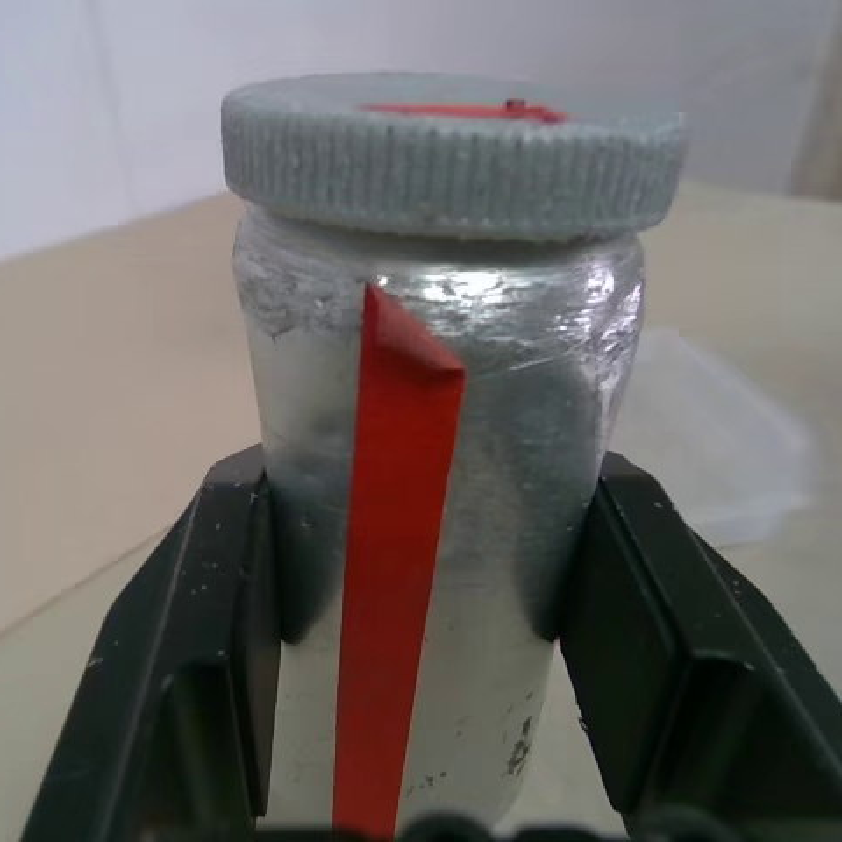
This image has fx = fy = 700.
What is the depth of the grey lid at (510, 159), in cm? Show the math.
Real size ≈ 4.2 cm
Edge pixels: (223, 141), (678, 170)
Apparent size = √((678 - 223)² + (170 - 141)²) = 456 px
Depth = focal length · real size / apparent size = 700 · 4.2 / 456 = 6.4 cm
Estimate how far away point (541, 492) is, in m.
0.070
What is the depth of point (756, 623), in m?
0.064
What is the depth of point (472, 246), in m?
0.061
